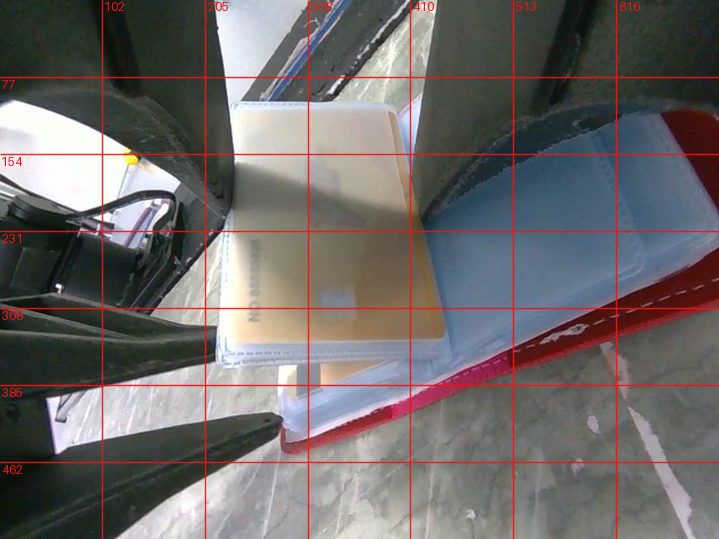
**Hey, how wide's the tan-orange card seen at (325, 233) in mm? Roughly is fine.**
54 mm

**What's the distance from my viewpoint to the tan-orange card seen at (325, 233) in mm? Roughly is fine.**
132 mm

